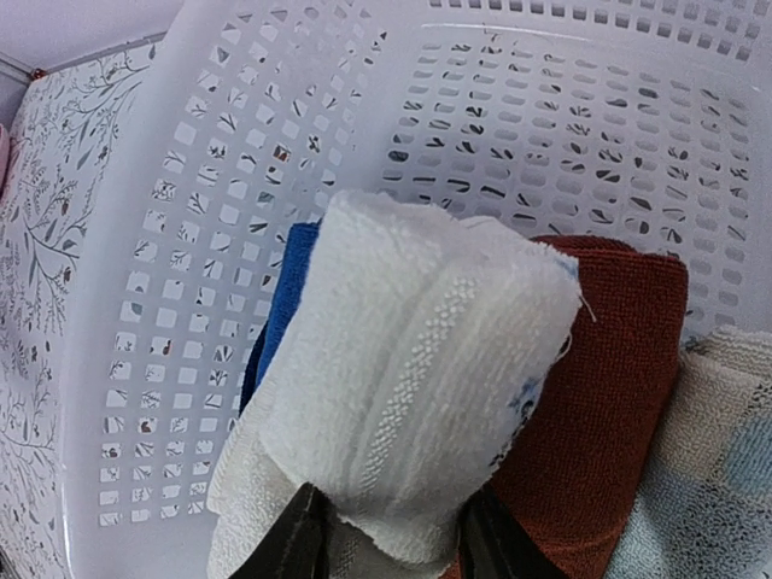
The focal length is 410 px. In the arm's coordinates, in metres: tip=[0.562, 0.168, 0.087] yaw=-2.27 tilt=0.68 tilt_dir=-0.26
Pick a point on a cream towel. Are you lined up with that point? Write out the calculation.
Cream towel: pixel (432, 320)
Going straight down, the gripper lands at: (393, 496)
Offset right in the image ≈ 0.018 m
Offset up in the image ≈ 0.041 m
Image right, in the arm's axes = (cos(yaw), sin(yaw)) = (cos(-2.27), sin(-2.27)) = (-0.644, -0.765)
Image up, in the arm's axes = (-sin(yaw), cos(yaw)) = (0.765, -0.644)
Move = offset right × image right + offset up × image up = 0.018 × (-0.644, -0.765) + 0.041 × (0.765, -0.644) = (0.020, -0.040) m
Goal = tip + move = (0.562, 0.168) + (0.020, -0.040) = (0.582, 0.128) m
Length of the move = √(0.020² + (-0.040)²) = 0.045 m
Lined up (within 0.02 m)? 0.045 ≥ 0.02, so no
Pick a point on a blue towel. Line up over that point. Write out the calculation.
Blue towel: pixel (302, 235)
Going straight down, the gripper lands at: (393, 496)
Offset right in the image ≈ -0.039 m
Offset up in the image ≈ 0.078 m
Image right, in the arm's axes = (cos(yaw), sin(yaw)) = (cos(-2.27), sin(-2.27)) = (-0.644, -0.765)
Image up, in the arm's axes = (-sin(yaw), cos(yaw)) = (0.765, -0.644)
Move = offset right × image right + offset up × image up = -0.039 × (-0.644, -0.765) + 0.078 × (0.765, -0.644) = (0.085, -0.020) m
Goal = tip + move = (0.562, 0.168) + (0.085, -0.020) = (0.647, 0.148) m
Length of the move = √(0.085² + (-0.020)²) = 0.087 m
Lined up before moving (within 0.02 m)? 0.087 ≥ 0.02, so no
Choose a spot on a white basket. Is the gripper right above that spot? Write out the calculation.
White basket: pixel (612, 120)
Going straight down, the gripper lands at: (393, 496)
Offset right in the image ≈ 0.083 m
Offset up in the image ≈ 0.131 m
Image right, in the arm's axes = (cos(yaw), sin(yaw)) = (cos(-2.27), sin(-2.27)) = (-0.644, -0.765)
Image up, in the arm's axes = (-sin(yaw), cos(yaw)) = (0.765, -0.644)
Move = offset right × image right + offset up × image up = 0.083 × (-0.644, -0.765) + 0.131 × (0.765, -0.644) = (0.047, -0.148) m
Goal = tip + move = (0.562, 0.168) + (0.047, -0.148) = (0.609, 0.020) m
Length of the move = √(0.047² + (-0.148)²) = 0.155 m
Lined up (within 0.02 m)? 0.155 ≥ 0.02, so no
